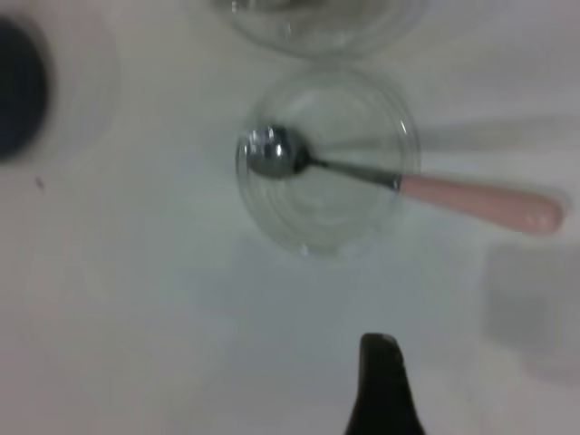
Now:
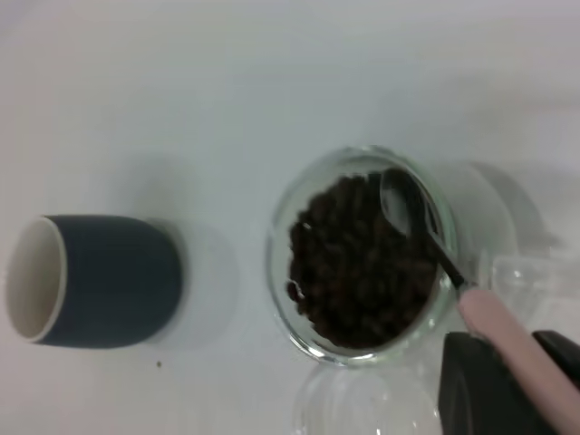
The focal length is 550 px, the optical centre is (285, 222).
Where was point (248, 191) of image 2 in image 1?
out of view
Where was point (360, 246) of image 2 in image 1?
out of view
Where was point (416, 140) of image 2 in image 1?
out of view
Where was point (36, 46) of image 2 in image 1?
out of view
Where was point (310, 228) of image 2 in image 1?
out of view
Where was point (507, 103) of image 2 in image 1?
out of view
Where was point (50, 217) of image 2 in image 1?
out of view
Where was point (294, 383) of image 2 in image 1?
[204, 149]
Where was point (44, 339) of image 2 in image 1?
out of view
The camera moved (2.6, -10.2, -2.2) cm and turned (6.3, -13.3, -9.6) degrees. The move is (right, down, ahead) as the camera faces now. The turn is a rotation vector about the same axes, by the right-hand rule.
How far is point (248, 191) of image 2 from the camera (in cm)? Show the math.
In image 1: out of view, so can't triangulate
Depth ≈ 36.6 cm
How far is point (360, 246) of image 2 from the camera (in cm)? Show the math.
In image 1: out of view, so can't triangulate
Depth ≈ 22.9 cm
